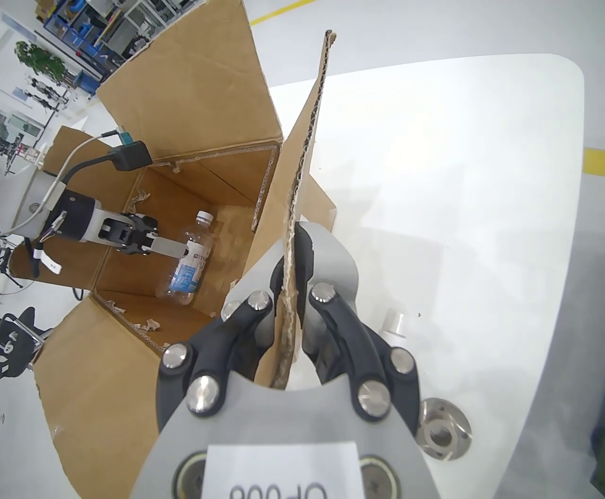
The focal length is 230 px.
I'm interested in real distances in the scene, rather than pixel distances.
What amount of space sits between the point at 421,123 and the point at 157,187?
0.447 meters

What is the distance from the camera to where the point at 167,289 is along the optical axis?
0.436m

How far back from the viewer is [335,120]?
40.5 cm

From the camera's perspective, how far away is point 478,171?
26.4cm

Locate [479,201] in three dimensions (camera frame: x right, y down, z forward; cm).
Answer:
(22.1, -4.9, 25.5)

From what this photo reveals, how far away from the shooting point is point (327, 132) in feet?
1.332

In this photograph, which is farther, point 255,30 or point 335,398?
point 255,30

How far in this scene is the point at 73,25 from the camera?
4015mm

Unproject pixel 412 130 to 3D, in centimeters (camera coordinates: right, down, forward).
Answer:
(17.6, -16.5, 32.3)

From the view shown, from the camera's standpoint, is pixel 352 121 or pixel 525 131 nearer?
pixel 525 131

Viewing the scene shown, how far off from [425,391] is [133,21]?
6.086 metres

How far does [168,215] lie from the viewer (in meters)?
0.423

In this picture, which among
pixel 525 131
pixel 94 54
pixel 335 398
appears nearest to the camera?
pixel 335 398

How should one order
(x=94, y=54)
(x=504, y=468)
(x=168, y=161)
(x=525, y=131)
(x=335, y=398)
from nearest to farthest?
1. (x=335, y=398)
2. (x=504, y=468)
3. (x=525, y=131)
4. (x=168, y=161)
5. (x=94, y=54)

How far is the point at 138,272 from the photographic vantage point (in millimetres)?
407

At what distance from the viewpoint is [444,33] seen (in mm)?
1021

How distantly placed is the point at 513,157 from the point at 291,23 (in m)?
2.243

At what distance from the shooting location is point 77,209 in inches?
9.69

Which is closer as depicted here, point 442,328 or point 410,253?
point 442,328

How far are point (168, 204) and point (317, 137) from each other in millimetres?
304

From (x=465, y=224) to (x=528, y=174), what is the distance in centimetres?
9.0

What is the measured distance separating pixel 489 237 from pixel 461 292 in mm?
71

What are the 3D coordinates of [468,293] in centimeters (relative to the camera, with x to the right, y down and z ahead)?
(19.0, 5.6, 23.7)
